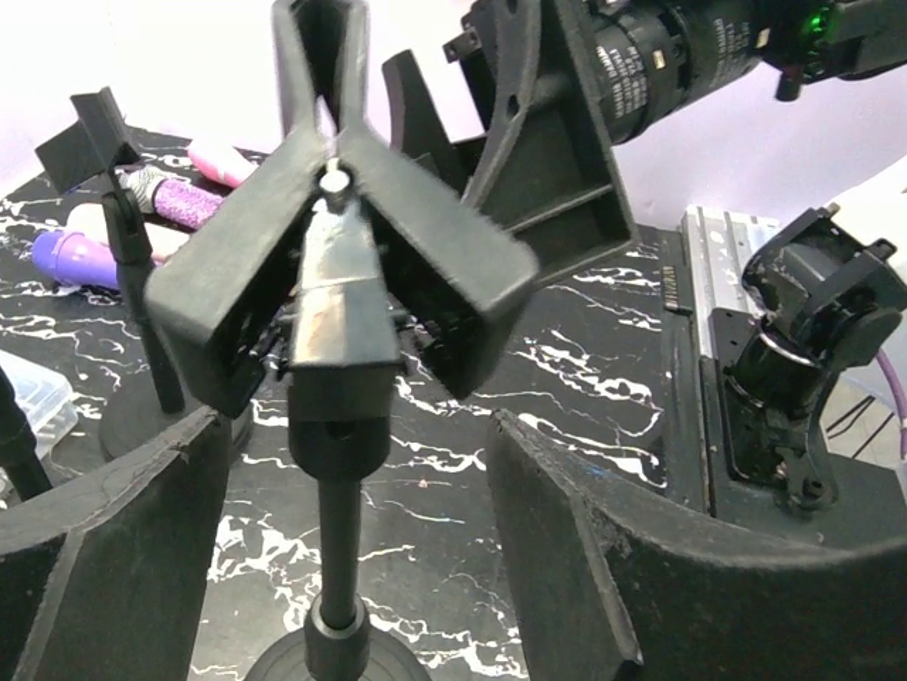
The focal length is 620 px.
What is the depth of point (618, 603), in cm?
7.2
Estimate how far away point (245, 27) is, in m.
0.726
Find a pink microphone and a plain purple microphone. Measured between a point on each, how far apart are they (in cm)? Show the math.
Pink microphone: pixel (216, 156), depth ≈ 69.6 cm
Plain purple microphone: pixel (70, 256), depth ≈ 54.2 cm
Gap across the image ≈ 16.4 cm
Depth gap = 69.6 − 54.2 = 15.4 cm
Distance = √(gap across the image² + depth gap²) = √(16.4² + 15.4²) = 22.5 cm
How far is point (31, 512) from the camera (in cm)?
8.3
